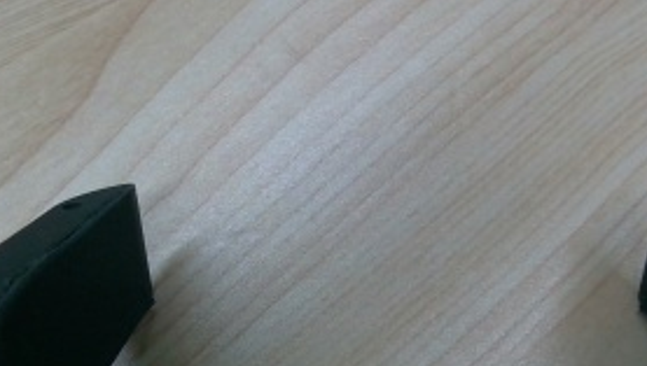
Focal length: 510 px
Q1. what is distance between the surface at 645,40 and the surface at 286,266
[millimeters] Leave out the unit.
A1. 100

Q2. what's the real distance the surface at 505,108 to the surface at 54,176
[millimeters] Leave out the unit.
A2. 98

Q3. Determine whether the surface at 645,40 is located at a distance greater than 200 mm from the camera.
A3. No

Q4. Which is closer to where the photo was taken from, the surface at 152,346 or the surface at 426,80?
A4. surface at 152,346

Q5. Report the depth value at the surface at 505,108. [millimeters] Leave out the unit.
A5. 111

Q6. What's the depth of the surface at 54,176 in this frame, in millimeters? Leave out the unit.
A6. 109

